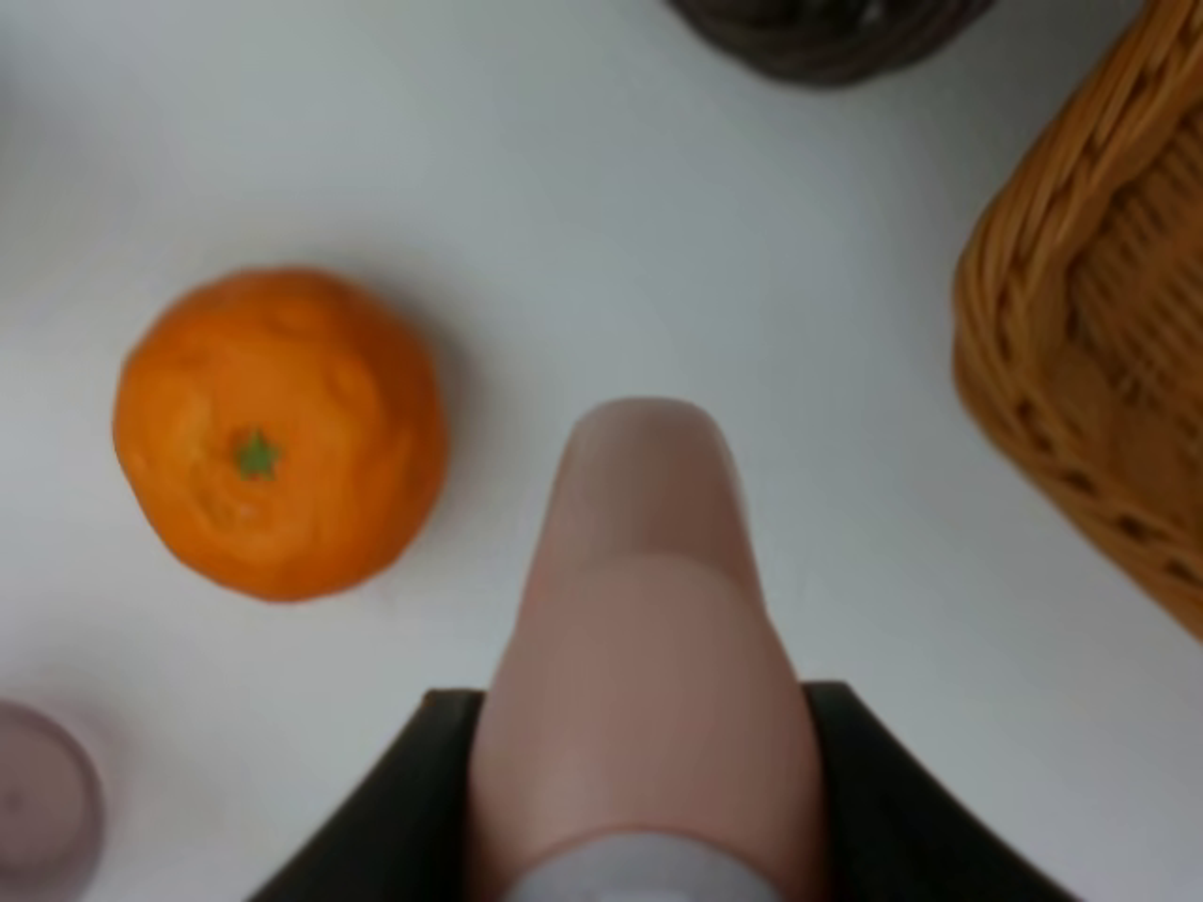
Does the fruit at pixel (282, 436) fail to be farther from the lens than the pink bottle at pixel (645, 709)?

No.

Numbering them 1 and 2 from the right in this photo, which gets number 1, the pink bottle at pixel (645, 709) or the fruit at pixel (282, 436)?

The pink bottle.

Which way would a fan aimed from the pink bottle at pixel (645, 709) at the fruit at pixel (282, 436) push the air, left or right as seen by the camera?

Left.

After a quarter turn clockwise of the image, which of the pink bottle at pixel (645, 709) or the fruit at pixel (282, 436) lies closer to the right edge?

The fruit.

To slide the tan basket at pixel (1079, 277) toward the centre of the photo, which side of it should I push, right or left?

Right.

